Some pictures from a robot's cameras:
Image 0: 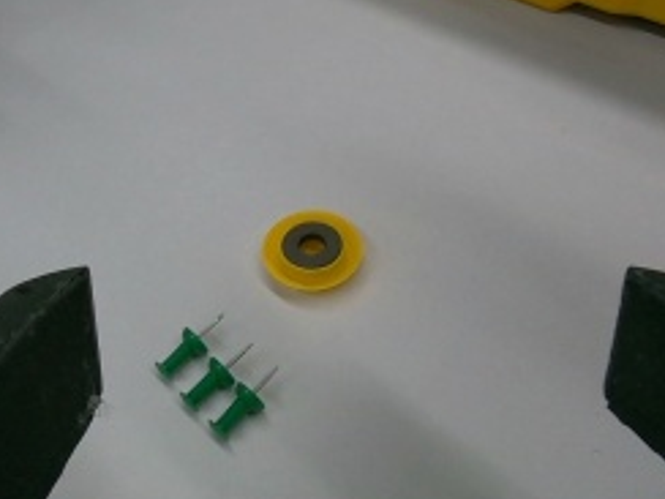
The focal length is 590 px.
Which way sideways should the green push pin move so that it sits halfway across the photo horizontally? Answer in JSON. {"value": "right"}
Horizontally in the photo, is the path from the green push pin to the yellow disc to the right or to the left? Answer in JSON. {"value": "right"}
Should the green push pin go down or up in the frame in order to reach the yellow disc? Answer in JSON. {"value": "up"}
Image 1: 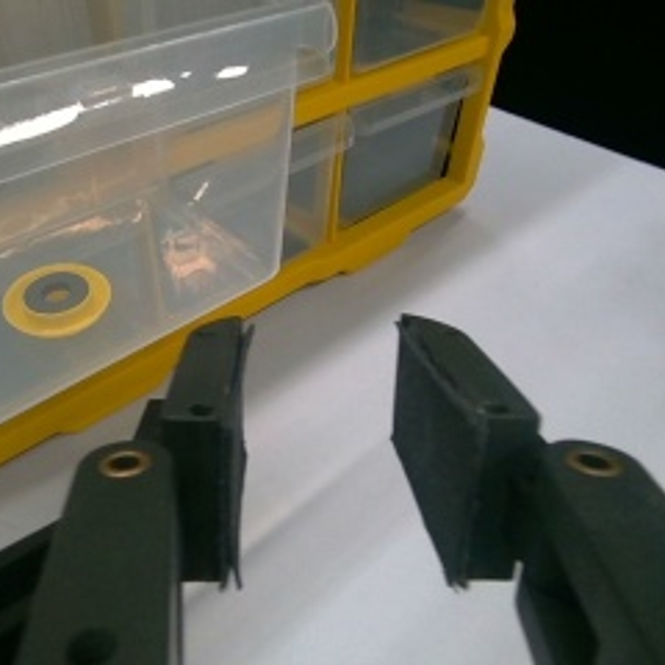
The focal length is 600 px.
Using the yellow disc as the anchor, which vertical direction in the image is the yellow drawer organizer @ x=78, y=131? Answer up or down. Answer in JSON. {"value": "up"}
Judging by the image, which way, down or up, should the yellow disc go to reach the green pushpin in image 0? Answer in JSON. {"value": "down"}
